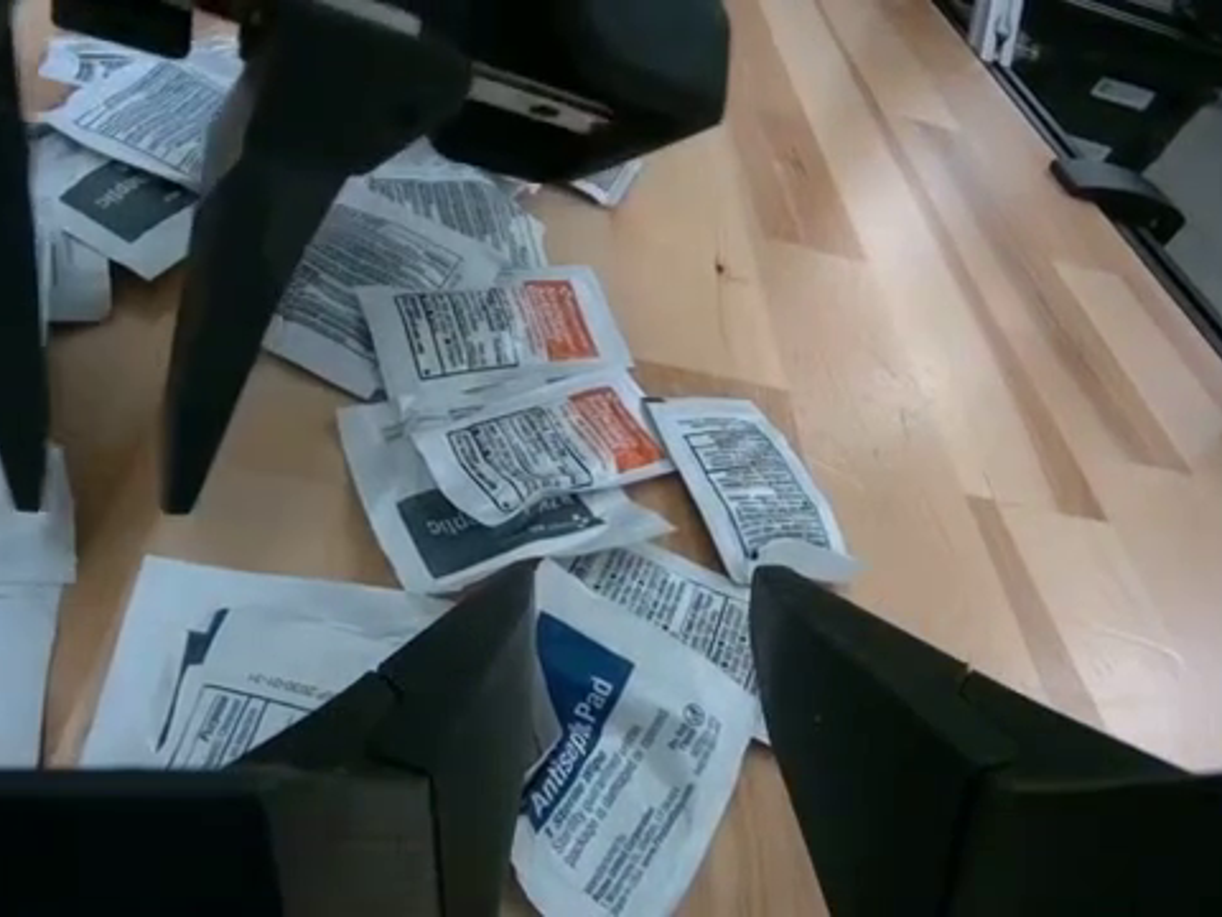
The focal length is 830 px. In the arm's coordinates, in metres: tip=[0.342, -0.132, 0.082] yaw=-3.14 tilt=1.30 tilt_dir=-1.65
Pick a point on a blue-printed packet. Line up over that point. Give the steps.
Blue-printed packet: at (607, 739)
Spot straight below the gripper: (580, 745)
Error right in the image ≈ 0.005 m
Error up in the image ≈ 0.002 m
Image right, in the arm's axes = (cos(yaw), sin(yaw)) = (cos(-3.14), sin(-3.14)) = (-1.000, -0.002)
Image up, in the arm's axes = (-sin(yaw), cos(yaw)) = (0.002, -1.000)
Move = error right · image right + error up · image up = 0.005 · (-1.000, -0.002) + 0.002 · (0.002, -1.000) = (-0.005, -0.002) m
Goal = tip + move = (0.342, -0.132) + (-0.005, -0.002) = (0.337, -0.134) m
Distance to move = √((-0.005)² + (-0.002)²) = 0.005 m
Already lined up (within 0.02 m)? 0.005 < 0.02, so yes
